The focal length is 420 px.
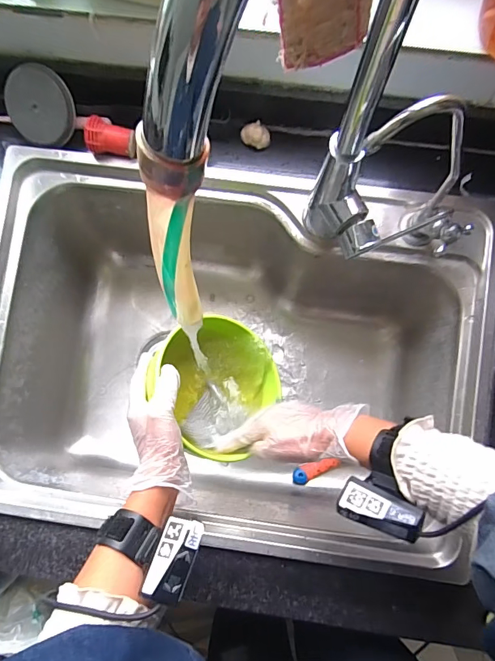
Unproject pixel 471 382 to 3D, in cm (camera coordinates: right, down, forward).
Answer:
(25.9, 6.3, 48.6)

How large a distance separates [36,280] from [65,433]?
24.6 cm

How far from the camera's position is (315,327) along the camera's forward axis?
2.411 feet

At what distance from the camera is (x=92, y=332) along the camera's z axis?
719 mm

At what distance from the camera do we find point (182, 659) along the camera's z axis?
0.955ft

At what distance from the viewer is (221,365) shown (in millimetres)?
543

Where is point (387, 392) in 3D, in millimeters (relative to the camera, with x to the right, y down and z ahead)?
(223, 102, 667)

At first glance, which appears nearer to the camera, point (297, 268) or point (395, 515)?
point (395, 515)

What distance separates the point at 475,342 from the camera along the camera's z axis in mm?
497

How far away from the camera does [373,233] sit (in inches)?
17.95

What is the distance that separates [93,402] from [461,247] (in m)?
0.59

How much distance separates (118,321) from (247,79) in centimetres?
40.8

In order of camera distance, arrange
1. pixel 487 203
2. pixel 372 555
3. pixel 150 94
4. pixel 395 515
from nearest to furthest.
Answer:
pixel 150 94, pixel 395 515, pixel 372 555, pixel 487 203

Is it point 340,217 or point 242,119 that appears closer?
point 340,217

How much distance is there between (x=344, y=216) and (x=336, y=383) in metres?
0.31

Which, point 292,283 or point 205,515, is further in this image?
point 292,283

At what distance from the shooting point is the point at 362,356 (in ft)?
2.30

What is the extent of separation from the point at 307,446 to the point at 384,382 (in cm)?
31.4

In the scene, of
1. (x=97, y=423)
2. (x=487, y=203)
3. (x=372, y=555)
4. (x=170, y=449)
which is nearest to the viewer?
(x=170, y=449)

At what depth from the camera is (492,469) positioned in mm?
317

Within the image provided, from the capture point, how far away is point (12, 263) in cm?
54.3

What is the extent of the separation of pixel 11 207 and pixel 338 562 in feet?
1.91

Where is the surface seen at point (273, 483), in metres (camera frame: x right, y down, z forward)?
(0.042, 0.252, 0.663)
